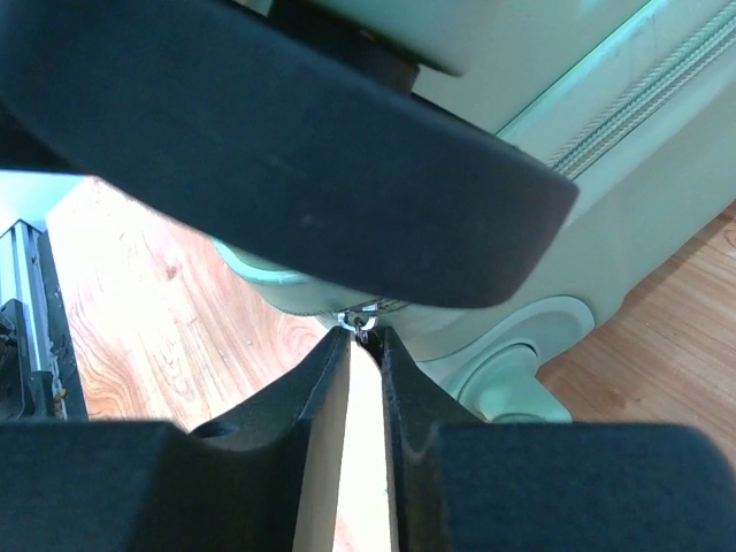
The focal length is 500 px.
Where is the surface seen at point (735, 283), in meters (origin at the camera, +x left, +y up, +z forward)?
(-0.165, -0.003, 0.215)

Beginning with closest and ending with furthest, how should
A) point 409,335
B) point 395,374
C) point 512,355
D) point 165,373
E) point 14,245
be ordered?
point 395,374 < point 409,335 < point 512,355 < point 165,373 < point 14,245

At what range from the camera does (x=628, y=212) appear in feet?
0.546

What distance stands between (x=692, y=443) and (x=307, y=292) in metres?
0.096

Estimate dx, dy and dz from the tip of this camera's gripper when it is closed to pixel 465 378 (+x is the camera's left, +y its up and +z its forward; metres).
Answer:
(-0.036, -0.018, 0.028)

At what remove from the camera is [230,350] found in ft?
1.163

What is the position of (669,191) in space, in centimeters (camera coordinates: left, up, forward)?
(-11.0, 3.1, 17.5)

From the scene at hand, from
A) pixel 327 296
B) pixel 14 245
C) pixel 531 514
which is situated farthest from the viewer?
pixel 14 245

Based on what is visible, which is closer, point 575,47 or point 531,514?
point 531,514

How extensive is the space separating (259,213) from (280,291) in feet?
0.261

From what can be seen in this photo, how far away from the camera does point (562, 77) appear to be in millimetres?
114

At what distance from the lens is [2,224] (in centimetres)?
71.4

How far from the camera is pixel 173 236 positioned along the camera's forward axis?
0.482m

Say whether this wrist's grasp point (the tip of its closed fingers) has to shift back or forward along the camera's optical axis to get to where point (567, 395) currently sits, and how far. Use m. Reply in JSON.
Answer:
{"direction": "forward", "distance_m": 0.077}

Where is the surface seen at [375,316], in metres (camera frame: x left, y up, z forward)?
(-0.002, -0.011, 0.135)

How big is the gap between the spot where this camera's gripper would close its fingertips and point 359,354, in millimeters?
150

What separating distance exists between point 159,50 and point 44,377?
1.705ft

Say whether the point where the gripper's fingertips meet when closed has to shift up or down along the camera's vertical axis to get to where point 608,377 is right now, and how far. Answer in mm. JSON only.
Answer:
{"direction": "down", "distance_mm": 28}

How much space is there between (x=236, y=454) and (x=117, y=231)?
0.572 meters

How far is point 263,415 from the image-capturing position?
8.1 centimetres

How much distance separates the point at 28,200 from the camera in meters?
0.714

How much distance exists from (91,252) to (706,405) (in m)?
0.572

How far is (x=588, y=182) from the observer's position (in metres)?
0.134

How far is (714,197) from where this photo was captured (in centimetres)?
20.1

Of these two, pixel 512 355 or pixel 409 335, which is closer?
pixel 409 335

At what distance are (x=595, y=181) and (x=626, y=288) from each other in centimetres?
8.9
